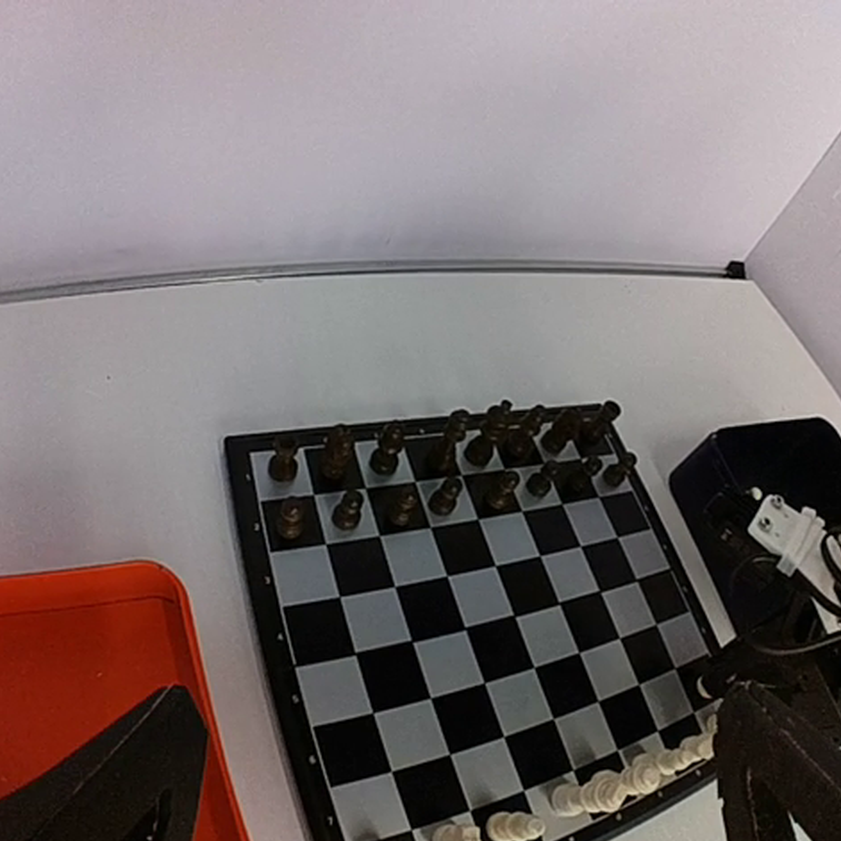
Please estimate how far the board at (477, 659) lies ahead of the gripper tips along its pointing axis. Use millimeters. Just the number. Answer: 166
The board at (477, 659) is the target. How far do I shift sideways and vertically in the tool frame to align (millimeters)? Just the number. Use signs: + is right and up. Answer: [10, -165]
